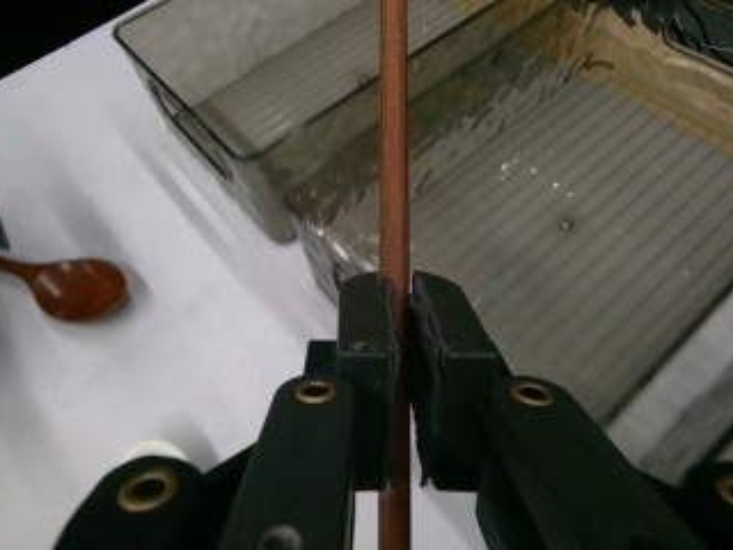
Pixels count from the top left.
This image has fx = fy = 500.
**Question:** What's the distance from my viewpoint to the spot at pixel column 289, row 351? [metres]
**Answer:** Maybe 0.263 m.

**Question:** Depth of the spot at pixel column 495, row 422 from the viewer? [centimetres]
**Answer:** 6.9 cm, roughly.

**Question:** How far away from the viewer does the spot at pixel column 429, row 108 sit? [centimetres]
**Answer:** It's about 25.6 cm away.

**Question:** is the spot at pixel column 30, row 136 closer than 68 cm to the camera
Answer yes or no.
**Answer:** Yes.

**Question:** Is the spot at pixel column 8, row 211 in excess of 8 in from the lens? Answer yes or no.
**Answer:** Yes.

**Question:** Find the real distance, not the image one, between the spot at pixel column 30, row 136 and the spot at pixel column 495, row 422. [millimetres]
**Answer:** About 423 mm.

